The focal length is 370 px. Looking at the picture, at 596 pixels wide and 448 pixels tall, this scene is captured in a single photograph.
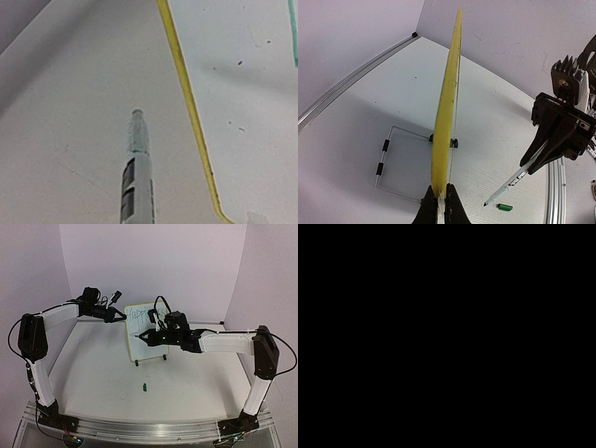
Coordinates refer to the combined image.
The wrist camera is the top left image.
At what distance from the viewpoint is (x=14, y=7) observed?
1.930ft

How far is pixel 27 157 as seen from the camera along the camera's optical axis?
448 millimetres

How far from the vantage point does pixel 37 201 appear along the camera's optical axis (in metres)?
0.408

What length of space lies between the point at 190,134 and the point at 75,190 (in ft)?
0.453

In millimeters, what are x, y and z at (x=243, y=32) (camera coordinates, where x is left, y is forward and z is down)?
(-41, 154, -34)

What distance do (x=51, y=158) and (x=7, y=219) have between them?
92 millimetres

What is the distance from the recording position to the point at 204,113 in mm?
212

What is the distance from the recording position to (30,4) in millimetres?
606

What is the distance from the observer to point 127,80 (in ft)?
1.441

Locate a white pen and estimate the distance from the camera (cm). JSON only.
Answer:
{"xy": [136, 173], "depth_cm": 12.1}

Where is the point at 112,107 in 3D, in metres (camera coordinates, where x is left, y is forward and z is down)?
(0.041, 0.427, -0.005)

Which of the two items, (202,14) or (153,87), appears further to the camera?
(153,87)

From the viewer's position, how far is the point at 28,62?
0.547 m

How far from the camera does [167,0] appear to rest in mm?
166

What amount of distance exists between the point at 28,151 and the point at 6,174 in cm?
4.2

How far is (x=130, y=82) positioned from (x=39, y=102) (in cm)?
14.1

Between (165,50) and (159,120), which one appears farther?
(165,50)

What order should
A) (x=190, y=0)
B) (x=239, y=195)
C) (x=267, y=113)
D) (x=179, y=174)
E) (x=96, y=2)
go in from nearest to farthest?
(x=190, y=0) → (x=267, y=113) → (x=239, y=195) → (x=179, y=174) → (x=96, y=2)
